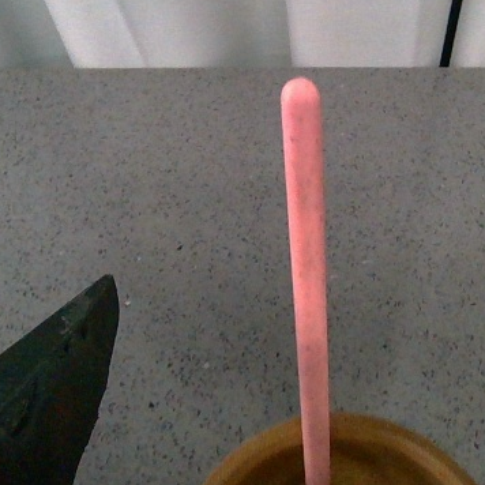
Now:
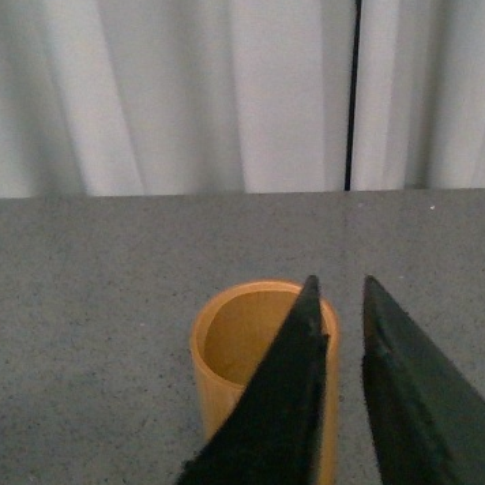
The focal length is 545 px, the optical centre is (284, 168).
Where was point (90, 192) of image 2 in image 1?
[71, 64]
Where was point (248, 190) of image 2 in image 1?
[297, 63]
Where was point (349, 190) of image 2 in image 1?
[448, 65]
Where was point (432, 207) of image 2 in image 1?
out of view
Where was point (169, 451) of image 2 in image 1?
out of view
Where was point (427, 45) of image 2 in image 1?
out of view
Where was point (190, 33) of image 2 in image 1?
out of view
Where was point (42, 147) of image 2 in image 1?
out of view
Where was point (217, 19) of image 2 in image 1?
out of view
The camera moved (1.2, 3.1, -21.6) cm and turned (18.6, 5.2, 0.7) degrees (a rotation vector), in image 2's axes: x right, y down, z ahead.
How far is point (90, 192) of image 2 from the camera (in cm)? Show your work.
In image 1: (71, 64)
Lens distortion: small
Without the rotation = (71, 64) rotated by (-18.6, -5.2, -0.7) degrees = (13, 245)
Disparity in x = 13 - 90 = -77 px
Pixels from centre = 13 - 284 = -271 px
Depth = (focal length · move right - pixels from centre · move ahead) / disparity = (545 · 1.2 - (-271) · (-21.6)) / (-77) = (654 - 5853.6) / (-77) = -5199.6 / (-77) = 67.5 cm
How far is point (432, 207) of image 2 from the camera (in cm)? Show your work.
In image 1: out of view, so can't triangulate
Estimated depth ≈ 62.1 cm
